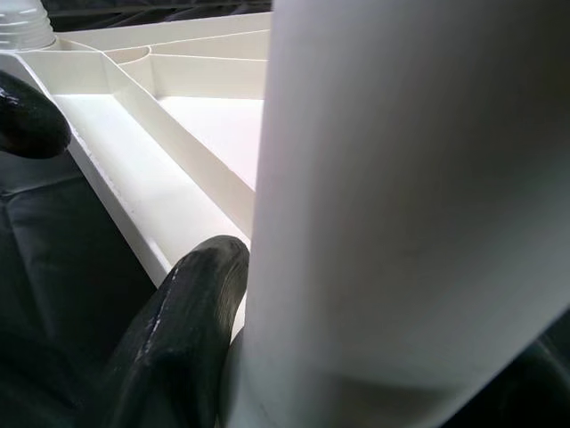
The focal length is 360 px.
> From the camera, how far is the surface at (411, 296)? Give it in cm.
5.3 centimetres
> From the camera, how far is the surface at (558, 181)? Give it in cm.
4.2 centimetres
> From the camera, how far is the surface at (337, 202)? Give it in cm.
5.1 centimetres
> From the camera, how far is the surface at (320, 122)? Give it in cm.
5.5 centimetres
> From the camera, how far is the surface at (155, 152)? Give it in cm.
19.9 centimetres
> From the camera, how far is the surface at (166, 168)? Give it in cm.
19.0 centimetres
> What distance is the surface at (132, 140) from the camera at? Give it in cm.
20.8 centimetres
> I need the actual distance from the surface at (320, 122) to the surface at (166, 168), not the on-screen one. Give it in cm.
15.1 centimetres
